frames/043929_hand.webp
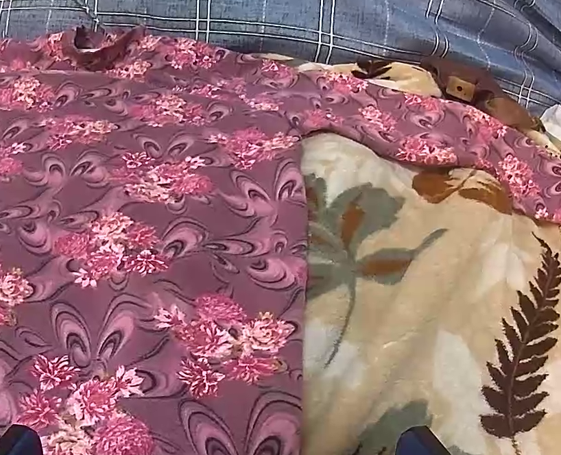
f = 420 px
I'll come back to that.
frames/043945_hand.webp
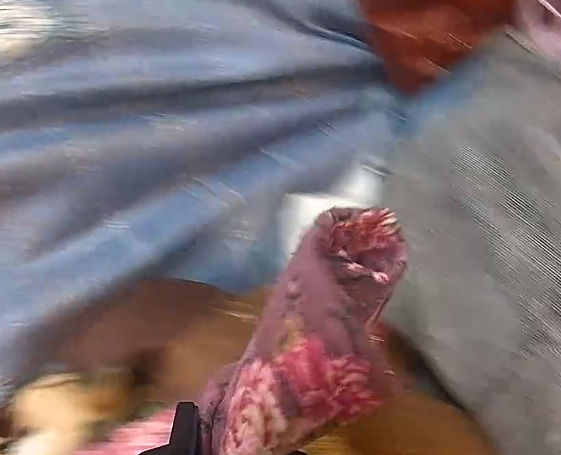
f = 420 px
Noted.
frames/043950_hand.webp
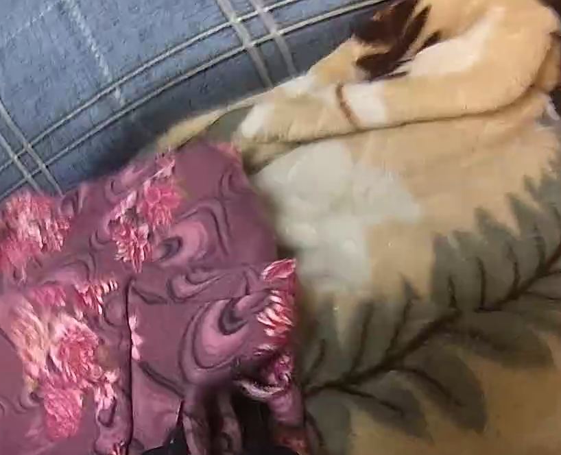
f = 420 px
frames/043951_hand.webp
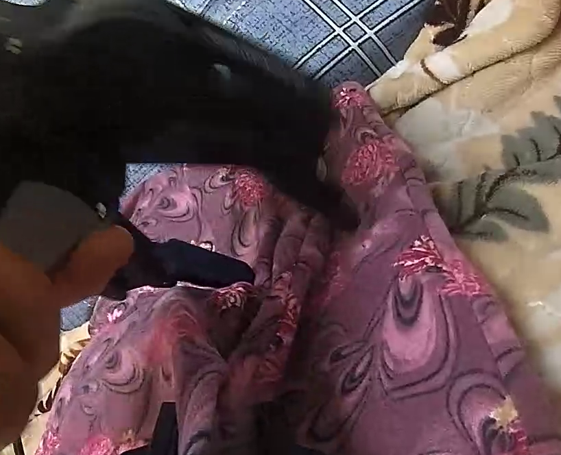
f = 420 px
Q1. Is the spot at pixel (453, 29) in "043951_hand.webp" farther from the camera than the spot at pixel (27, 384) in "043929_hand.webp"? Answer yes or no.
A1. Yes.

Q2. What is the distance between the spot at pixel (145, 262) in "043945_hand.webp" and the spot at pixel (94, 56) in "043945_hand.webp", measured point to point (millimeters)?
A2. 173

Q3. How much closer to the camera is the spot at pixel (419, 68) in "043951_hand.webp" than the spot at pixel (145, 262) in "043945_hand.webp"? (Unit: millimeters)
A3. 71

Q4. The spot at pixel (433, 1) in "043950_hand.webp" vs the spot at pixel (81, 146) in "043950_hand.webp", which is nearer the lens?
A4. spot at pixel (433, 1) in "043950_hand.webp"

